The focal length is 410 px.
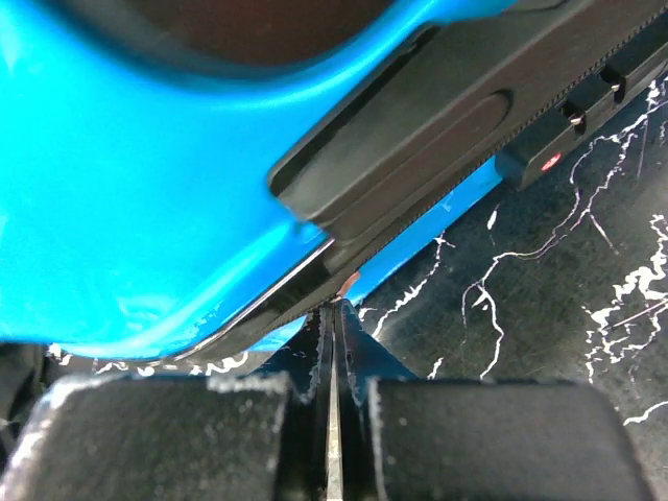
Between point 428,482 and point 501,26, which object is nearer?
point 428,482

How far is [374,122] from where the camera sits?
0.08 metres

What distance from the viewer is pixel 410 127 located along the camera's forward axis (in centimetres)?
7.5

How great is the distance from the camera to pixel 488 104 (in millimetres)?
78

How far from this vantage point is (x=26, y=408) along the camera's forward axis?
0.999 ft

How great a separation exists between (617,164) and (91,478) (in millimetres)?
236

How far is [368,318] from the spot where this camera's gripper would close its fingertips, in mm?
81

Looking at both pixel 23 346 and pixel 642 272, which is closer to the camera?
pixel 642 272

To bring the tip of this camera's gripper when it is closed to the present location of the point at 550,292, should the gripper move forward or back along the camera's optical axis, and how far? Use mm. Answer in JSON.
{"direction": "forward", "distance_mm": 46}

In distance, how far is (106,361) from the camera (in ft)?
0.97

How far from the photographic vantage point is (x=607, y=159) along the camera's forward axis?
0.20 m

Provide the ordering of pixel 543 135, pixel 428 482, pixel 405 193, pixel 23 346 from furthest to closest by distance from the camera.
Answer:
1. pixel 23 346
2. pixel 543 135
3. pixel 405 193
4. pixel 428 482

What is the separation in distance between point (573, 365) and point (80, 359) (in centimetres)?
32.4

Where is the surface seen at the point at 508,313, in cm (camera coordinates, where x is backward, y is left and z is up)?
(-20.0, -8.4, -2.9)

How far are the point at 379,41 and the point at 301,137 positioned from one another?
0.074 feet

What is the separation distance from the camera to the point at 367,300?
0.23m

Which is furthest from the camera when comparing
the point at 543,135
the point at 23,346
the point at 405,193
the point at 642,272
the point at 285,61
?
the point at 23,346

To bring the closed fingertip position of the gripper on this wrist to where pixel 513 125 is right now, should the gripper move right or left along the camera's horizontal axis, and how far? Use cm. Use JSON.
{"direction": "right", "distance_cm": 4.1}

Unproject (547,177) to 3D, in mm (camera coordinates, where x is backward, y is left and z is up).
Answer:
(-208, -107, 40)

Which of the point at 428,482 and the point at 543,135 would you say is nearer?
the point at 428,482

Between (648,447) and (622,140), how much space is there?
140mm

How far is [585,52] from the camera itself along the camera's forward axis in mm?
79

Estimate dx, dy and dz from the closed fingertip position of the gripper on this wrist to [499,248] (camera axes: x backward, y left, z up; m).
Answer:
(-0.060, -0.084, 0.022)

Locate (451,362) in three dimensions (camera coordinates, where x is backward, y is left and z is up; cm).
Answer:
(-20.4, -5.7, -5.4)

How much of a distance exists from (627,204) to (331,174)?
0.583 feet

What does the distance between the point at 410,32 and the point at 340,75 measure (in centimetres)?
1.5

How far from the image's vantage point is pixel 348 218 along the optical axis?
3.55 inches
